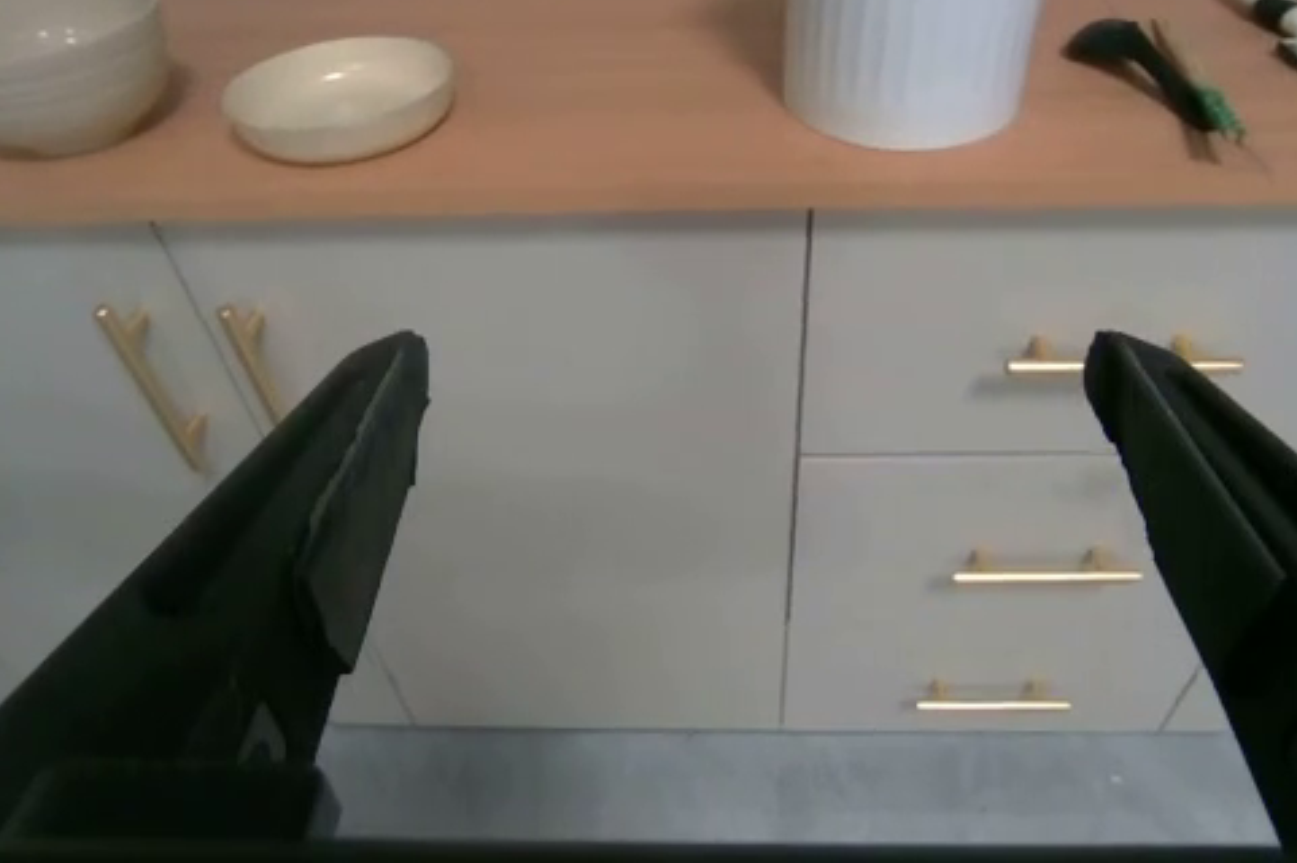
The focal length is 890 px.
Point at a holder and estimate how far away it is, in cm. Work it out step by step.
Position in the image: (912, 6)
Endpoints: (786, 21), (1036, 21)
Size in pixels = 1036 - 786 = 250 px
True size ≈ 14.1 cm
Depth = focal length * true size / size in pixels = 890 * 14.1 / 250 = 50.2 cm
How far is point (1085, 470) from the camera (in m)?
0.70
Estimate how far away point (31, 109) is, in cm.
49.9
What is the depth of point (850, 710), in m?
1.01
